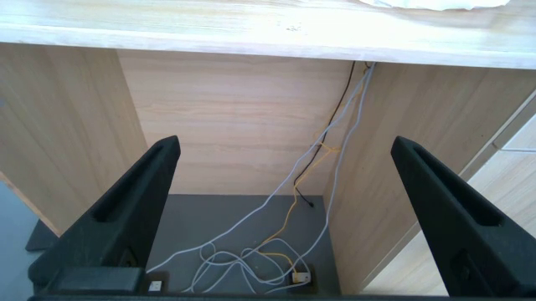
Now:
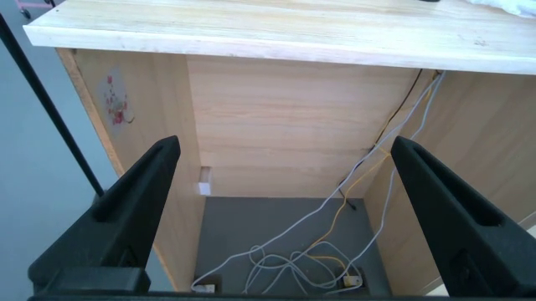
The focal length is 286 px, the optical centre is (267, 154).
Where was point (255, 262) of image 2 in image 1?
[205, 259]
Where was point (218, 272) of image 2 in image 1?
[163, 269]
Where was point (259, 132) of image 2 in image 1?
[204, 128]
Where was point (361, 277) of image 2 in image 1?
[310, 273]
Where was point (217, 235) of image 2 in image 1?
[169, 231]
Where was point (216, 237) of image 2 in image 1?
[168, 233]
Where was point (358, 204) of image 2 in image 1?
[316, 201]
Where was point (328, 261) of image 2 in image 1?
[278, 257]
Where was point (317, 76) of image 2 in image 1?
[251, 71]
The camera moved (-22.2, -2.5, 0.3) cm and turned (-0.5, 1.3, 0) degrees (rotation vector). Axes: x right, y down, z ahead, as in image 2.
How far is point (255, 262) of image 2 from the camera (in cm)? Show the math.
Same point in image 1: (205, 259)
Lens distortion: small
Corrected for the turn = (205, 259) rotated by (0.5, -1.3, 0) degrees = (198, 257)
Parallax in x = 198 − 255 = -57 px
Pixels from centre = 198 − 267 = -69 px
Depth = (focal length × move right − pixels from centre × move ahead) / parallax = (286 × (-22.2) − (-69) × 0.3) / (-57) = (-6349.2 − (-20.7)) / (-57) = -6328.5 / (-57) = 111.0 cm
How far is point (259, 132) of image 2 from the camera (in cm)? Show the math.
Same point in image 1: (204, 128)
Lens distortion: small
Corrected for the turn = (204, 128) rotated by (0.5, -1.3, 0) degrees = (197, 125)
Parallax in x = 197 − 259 = -62 px
Pixels from centre = 197 − 267 = -70 px
Depth = (focal length × move right − pixels from centre × move ahead) / parallax = (286 × (-22.2) − (-70) × 0.3) / (-62) = (-6349.2 − (-21)) / (-62) = -6328.2 / (-62) = 102.1 cm
